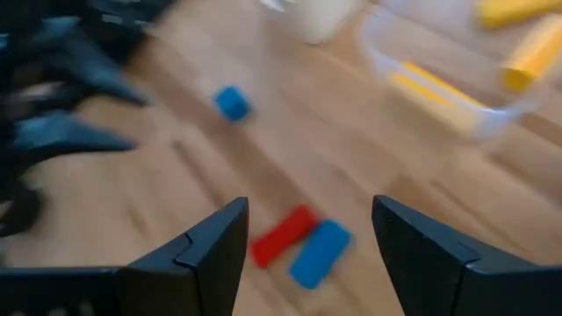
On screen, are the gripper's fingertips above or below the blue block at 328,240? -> Above
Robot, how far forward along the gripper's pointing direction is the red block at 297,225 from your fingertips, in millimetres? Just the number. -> 145
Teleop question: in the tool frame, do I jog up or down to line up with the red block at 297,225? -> down
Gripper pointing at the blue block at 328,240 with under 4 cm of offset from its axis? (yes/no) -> No
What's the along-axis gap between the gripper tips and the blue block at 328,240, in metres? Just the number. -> 0.12
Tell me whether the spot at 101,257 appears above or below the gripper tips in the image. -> Below
